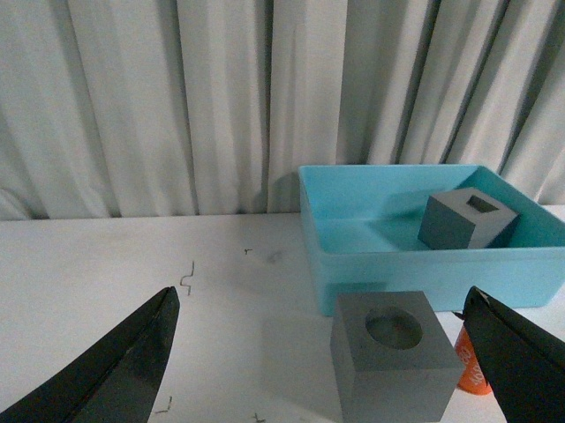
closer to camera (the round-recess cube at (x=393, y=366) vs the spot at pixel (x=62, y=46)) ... the round-recess cube at (x=393, y=366)
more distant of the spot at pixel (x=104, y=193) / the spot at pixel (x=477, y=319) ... the spot at pixel (x=104, y=193)
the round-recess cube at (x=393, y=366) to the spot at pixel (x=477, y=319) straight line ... 212 millimetres
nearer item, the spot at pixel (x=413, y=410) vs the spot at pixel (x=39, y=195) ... the spot at pixel (x=413, y=410)
